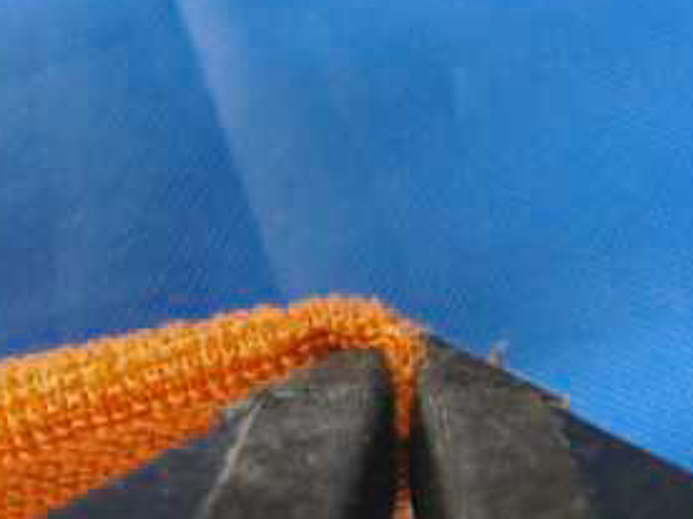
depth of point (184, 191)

263 mm

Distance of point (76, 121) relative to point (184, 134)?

17 mm

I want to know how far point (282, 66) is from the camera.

271 mm

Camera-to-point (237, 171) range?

265 mm

